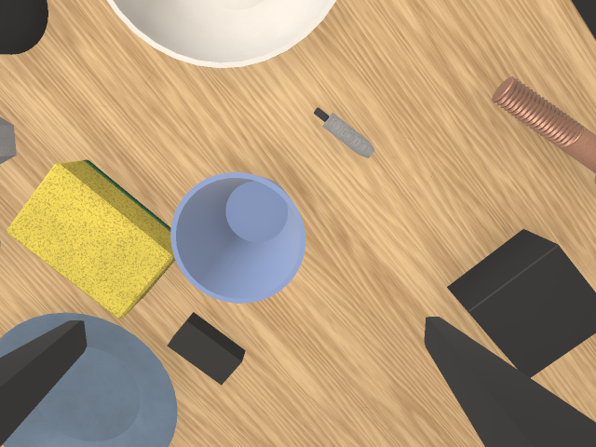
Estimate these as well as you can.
(1) What's the distance from my viewpoint to the plate at (x=99, y=391)?
[1] 66.4 cm [2] 34.9 cm [3] 9.6 cm [4] 18.3 cm
Solution: 2
(2) Please tell me the depth of the plug at (x=345, y=133) as seen from the camera.
[1] 16.7 cm [2] 5.7 cm [3] 9.7 cm [4] 28.7 cm
Solution: 4
(3) Tell me if the box at (x=529, y=301) is farther away than the block at (x=207, y=348).
[1] No [2] Yes
Solution: 1
(4) What depth does the camera see the sponge at (x=95, y=236) at?
[1] 18.0 cm [2] 43.7 cm [3] 28.1 cm [4] 11.6 cm
Solution: 3
(5) What's the distance from my viewpoint to the point at (x=260, y=76)?
[1] 42.3 cm [2] 61.2 cm [3] 29.2 cm
Solution: 3
(6) Which one is more in the foreground, the bolt at (x=548, y=121) or the point at (x=189, y=275)?
[1] the bolt at (x=548, y=121) [2] the point at (x=189, y=275)
Solution: 2
